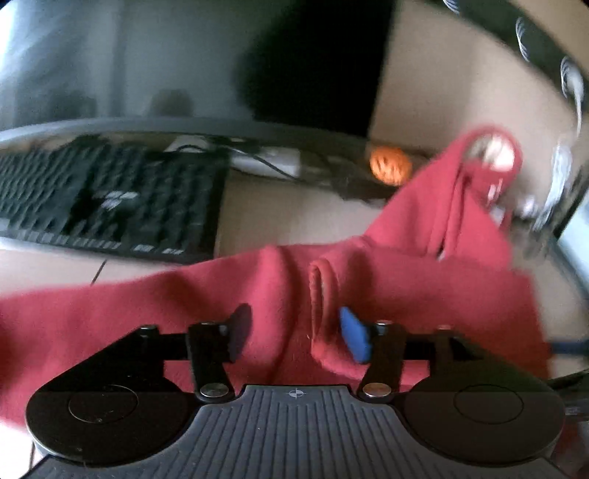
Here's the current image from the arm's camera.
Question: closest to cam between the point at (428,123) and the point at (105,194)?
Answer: the point at (105,194)

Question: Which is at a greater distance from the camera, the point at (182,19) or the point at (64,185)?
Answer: the point at (64,185)

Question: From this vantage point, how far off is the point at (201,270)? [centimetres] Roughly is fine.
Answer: 20 cm

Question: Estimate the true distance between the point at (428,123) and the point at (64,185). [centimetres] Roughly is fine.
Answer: 46 cm

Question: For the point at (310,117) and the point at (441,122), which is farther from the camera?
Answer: the point at (441,122)

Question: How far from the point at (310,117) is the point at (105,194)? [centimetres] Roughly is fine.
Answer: 20 cm

